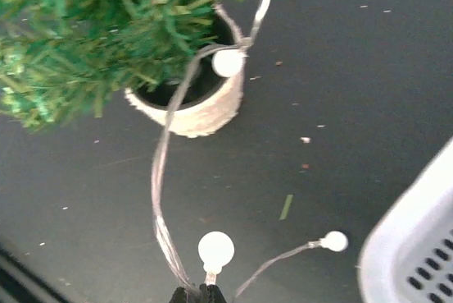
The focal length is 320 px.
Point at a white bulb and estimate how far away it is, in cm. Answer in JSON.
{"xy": [228, 61], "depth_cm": 21.5}
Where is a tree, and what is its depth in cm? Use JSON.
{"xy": [62, 50], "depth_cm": 14.6}
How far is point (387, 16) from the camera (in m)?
0.29
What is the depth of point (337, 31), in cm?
30.3
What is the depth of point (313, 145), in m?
0.28
